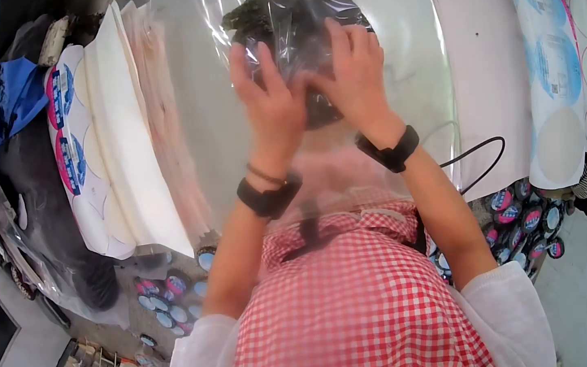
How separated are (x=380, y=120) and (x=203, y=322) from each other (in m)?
0.31

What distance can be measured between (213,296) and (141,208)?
24.1 centimetres

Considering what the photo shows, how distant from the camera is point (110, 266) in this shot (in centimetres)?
56.1

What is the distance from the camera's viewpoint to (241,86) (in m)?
0.25

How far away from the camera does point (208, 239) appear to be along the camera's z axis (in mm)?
439

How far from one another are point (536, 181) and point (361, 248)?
44.4 cm

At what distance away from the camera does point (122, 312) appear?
0.54 metres

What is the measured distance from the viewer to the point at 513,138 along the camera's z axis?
0.32 m

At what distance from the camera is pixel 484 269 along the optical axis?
0.23 m

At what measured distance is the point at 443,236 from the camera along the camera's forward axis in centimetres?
26.8

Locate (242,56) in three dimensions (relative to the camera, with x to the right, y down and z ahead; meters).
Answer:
(-0.058, -0.139, 0.247)

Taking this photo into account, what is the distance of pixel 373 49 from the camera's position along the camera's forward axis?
0.835ft

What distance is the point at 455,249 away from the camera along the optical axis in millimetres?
258

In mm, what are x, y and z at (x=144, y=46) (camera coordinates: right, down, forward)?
(-233, -208, 291)

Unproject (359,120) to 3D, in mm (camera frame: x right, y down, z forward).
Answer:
(74, -72, 271)

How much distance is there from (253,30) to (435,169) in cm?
27.8

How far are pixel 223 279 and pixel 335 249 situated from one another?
0.16 m
